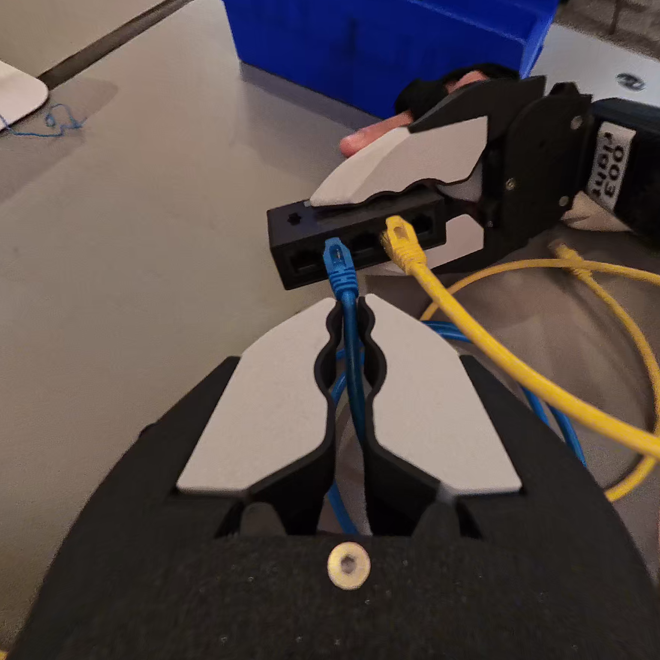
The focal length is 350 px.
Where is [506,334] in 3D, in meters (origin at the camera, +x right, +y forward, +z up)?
(0.134, 0.250, -0.003)

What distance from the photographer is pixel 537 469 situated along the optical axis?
64mm

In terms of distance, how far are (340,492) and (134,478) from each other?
157 millimetres

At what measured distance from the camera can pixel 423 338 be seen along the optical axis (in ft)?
0.33

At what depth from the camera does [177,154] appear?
1.024 ft

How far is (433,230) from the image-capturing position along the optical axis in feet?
0.54

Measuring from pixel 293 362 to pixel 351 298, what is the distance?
4.9 cm

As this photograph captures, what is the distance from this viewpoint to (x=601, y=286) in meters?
0.26

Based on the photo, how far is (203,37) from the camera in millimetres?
388

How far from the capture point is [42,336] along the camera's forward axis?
23.7cm

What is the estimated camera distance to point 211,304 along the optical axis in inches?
9.92

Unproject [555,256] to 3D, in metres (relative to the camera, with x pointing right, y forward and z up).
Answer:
(0.195, 0.282, 0.064)

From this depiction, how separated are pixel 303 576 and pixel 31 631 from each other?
37mm

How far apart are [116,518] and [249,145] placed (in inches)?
13.04

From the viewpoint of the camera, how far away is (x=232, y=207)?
0.29 metres

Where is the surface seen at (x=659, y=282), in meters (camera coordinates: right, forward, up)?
(0.251, 0.244, 0.036)

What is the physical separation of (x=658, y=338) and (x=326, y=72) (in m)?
0.37
